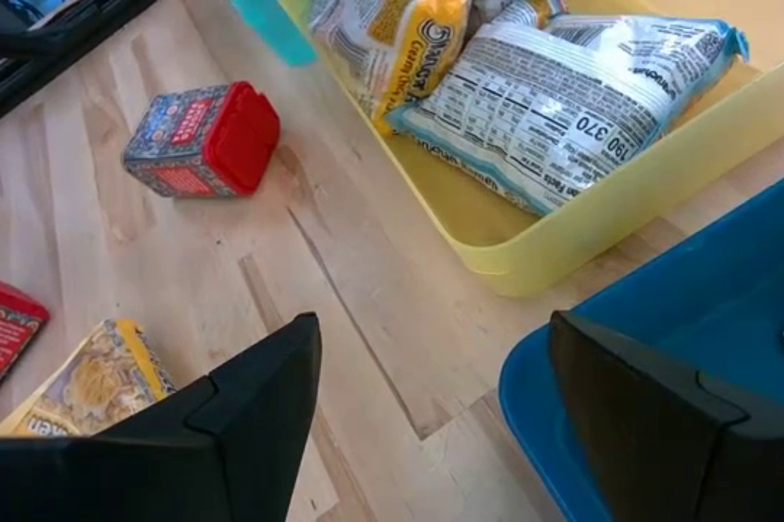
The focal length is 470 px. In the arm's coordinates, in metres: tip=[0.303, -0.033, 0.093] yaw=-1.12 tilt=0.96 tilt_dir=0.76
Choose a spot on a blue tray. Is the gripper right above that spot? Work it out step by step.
Blue tray: pixel (738, 283)
Going straight down, the gripper lands at: (487, 381)
Error right in the image ≈ 0.086 m
Error up in the image ≈ 0.042 m
Image right, in the arm's axes = (cos(yaw), sin(yaw)) = (cos(-1.12), sin(-1.12)) = (0.436, -0.900)
Image up, in the arm's axes = (-sin(yaw), cos(yaw)) = (0.900, 0.436)
Move = error right · image right + error up · image up = 0.086 · (0.436, -0.900) + 0.042 · (0.900, 0.436) = (0.075, -0.059) m
Target = tip + move = (0.303, -0.033) + (0.075, -0.059) = (0.378, -0.092) m
Distance to move = √(0.075² + (-0.059)²) = 0.095 m
Lined up (within 0.02 m)? 0.095 ≥ 0.02, so no
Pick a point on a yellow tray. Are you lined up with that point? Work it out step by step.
Yellow tray: pixel (521, 251)
Going straight down, the gripper lands at: (487, 381)
Error right in the image ≈ 0.015 m
Error up in the image ≈ 0.046 m
Image right, in the arm's axes = (cos(yaw), sin(yaw)) = (cos(-1.12), sin(-1.12)) = (0.436, -0.900)
Image up, in the arm's axes = (-sin(yaw), cos(yaw)) = (0.900, 0.436)
Move = error right · image right + error up · image up = 0.015 · (0.436, -0.900) + 0.046 · (0.900, 0.436) = (0.048, 0.007) m
Target = tip + move = (0.303, -0.033) + (0.048, 0.007) = (0.351, -0.026) m
Distance to move = √(0.048² + 0.007²) = 0.049 m
Lined up (within 0.02 m)? 0.049 ≥ 0.02, so no
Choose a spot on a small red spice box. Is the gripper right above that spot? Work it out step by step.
Small red spice box: pixel (198, 151)
Going straight down, the gripper lands at: (487, 381)
Error right in the image ≈ -0.163 m
Error up in the image ≈ 0.158 m
Image right, in the arm's axes = (cos(yaw), sin(yaw)) = (cos(-1.12), sin(-1.12)) = (0.436, -0.900)
Image up, in the arm's axes = (-sin(yaw), cos(yaw)) = (0.900, 0.436)
Move = error right · image right + error up · image up = -0.163 · (0.436, -0.900) + 0.158 · (0.900, 0.436) = (0.071, 0.216) m
Target = tip + move = (0.303, -0.033) + (0.071, 0.216) = (0.374, 0.183) m
Distance to move = √(0.071² + 0.216²) = 0.227 m
Lined up (within 0.02 m)? 0.227 ≥ 0.02, so no
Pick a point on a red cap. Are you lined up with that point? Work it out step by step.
Red cap: pixel (240, 142)
Going straight down, the gripper lands at: (487, 381)
Error right in the image ≈ -0.148 m
Error up in the image ≈ 0.174 m
Image right, in the arm's axes = (cos(yaw), sin(yaw)) = (cos(-1.12), sin(-1.12)) = (0.436, -0.900)
Image up, in the arm's axes = (-sin(yaw), cos(yaw)) = (0.900, 0.436)
Move = error right · image right + error up · image up = -0.148 · (0.436, -0.900) + 0.174 · (0.900, 0.436) = (0.092, 0.209) m
Target = tip + move = (0.303, -0.033) + (0.092, 0.209) = (0.395, 0.176) m
Distance to move = √(0.092² + 0.209²) = 0.228 m
Lined up (within 0.02 m)? 0.228 ≥ 0.02, so no
